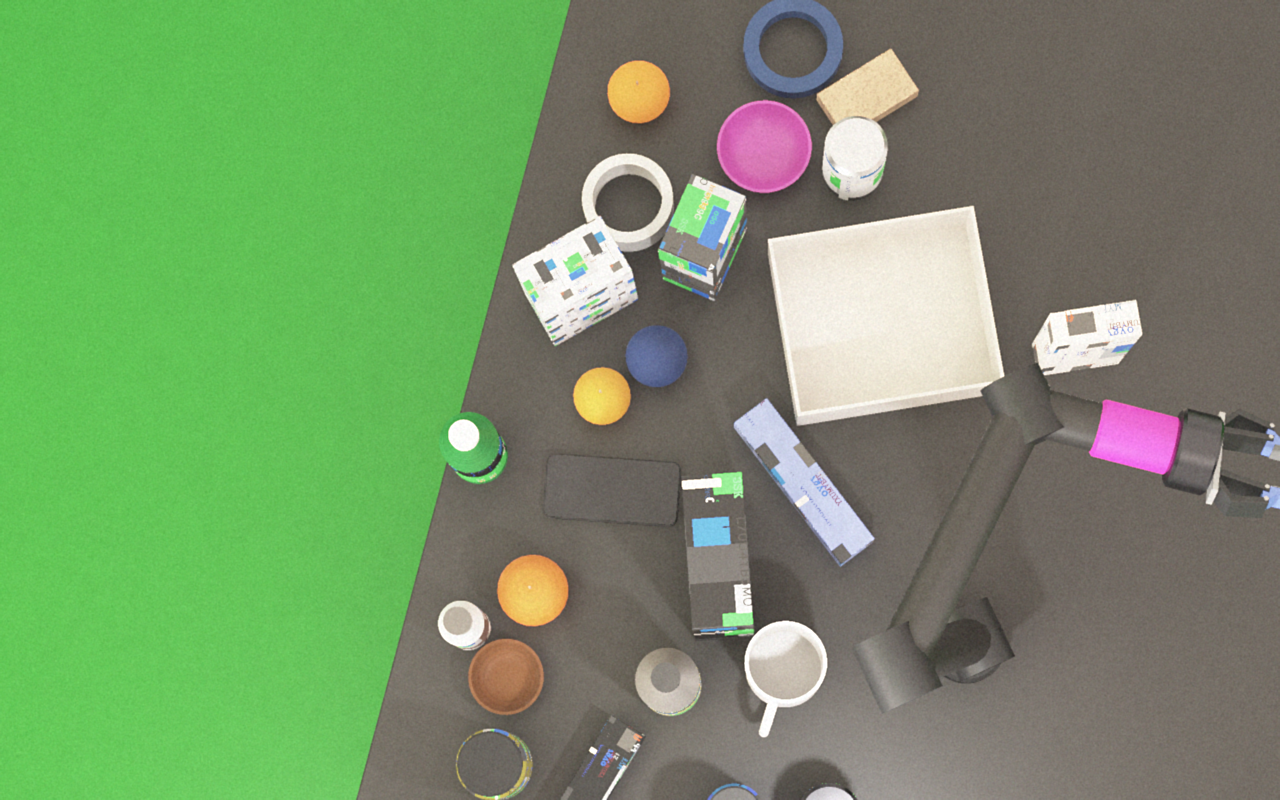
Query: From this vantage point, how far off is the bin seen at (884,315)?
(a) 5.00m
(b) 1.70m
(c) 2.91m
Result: c
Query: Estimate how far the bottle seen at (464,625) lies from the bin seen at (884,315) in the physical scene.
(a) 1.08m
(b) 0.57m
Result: b
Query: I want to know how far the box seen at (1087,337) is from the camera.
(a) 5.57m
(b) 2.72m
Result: b
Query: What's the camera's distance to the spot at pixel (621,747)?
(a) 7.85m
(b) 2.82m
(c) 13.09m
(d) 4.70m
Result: b
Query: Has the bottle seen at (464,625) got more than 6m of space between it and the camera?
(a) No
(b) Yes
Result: a
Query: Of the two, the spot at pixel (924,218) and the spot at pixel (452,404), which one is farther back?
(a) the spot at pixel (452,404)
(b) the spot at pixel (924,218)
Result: a
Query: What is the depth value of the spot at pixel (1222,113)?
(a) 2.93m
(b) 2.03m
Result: a
